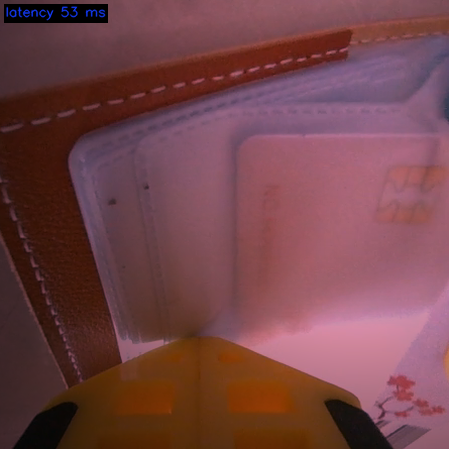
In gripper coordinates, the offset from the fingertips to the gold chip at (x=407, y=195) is 3.7 centimeters to the right, 4.4 centimeters up and 0.4 centimeters back.
